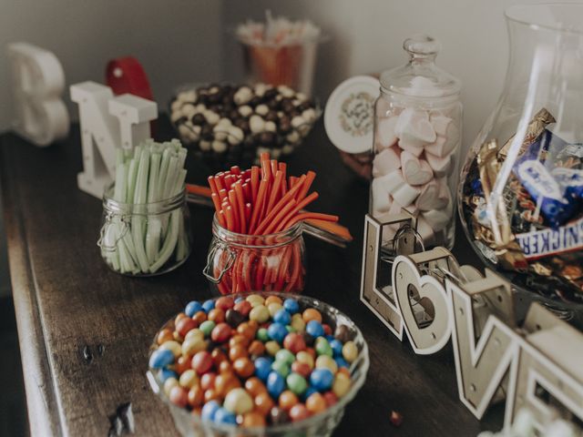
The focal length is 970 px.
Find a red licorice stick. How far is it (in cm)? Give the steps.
Position in the image: (280, 206)
Opposite edges: (255, 234), (304, 175)
Apparent size = √((304 − 255)² + (234 − 175)²) = 77 px
Physical size ≈ 8.0 cm
Depth = focal length × physical size ÷ apparent size = 970 × 8.0 ÷ 77 = 100.8 cm
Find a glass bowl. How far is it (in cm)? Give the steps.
Position in the image: (232, 140)
Opposite edges: (172, 124), (316, 120)
Apparent size = √((316 − 172)² + (124 − 120)²) = 144 px
Physical size ≈ 19.5 cm
Depth = focal length × physical size ÷ apparent size = 970 × 19.5 ÷ 144 = 131.4 cm
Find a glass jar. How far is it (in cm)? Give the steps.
Position in the image: (418, 145)
Opposite edges: (418, 35), (425, 247)
Apparent size = √((425 − 418)² + (247 − 35)²) = 212 px
Physical size ≈ 23.7 cm
Depth = focal length × physical size ÷ apparent size = 970 × 23.7 ÷ 212 = 108.4 cm
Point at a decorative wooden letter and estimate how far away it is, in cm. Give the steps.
Position in the image: (489, 345)
Opposite edges: (480, 418), (487, 270)
Apparent size = √((487 − 480)² + (418 − 270)²) = 148 px
Physical size ≈ 13.5 cm
Depth = focal length × physical size ÷ apparent size = 970 × 13.5 ÷ 148 = 88.5 cm
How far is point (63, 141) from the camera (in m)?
1.498
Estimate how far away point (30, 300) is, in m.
1.066
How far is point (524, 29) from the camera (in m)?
0.930
